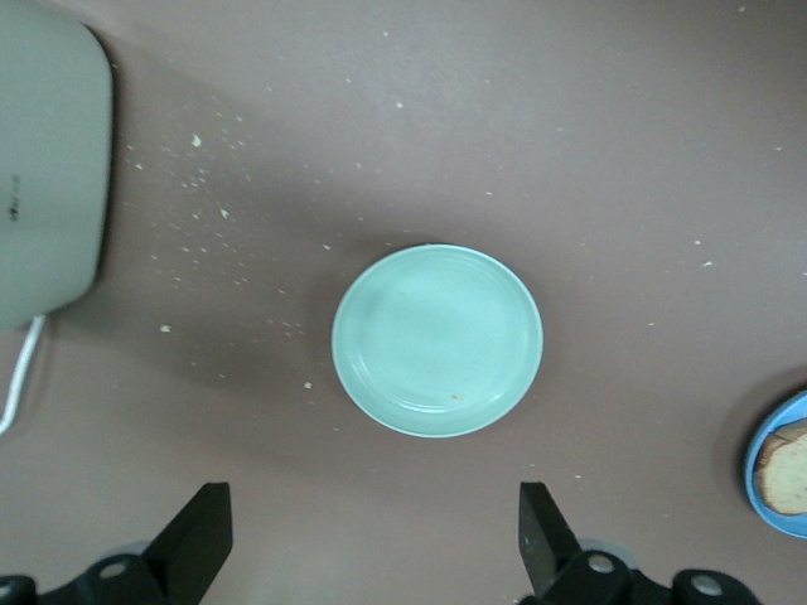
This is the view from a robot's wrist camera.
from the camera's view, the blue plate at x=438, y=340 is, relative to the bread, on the left.
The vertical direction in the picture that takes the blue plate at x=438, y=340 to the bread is down.
